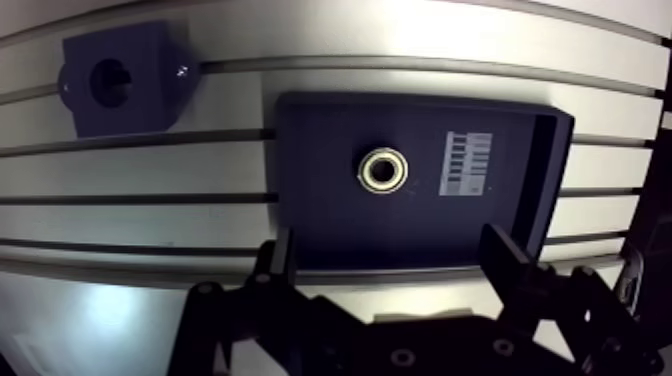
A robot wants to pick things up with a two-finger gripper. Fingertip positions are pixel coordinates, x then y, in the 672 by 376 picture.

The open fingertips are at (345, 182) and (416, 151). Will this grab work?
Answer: Yes

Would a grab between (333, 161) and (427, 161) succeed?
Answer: Yes

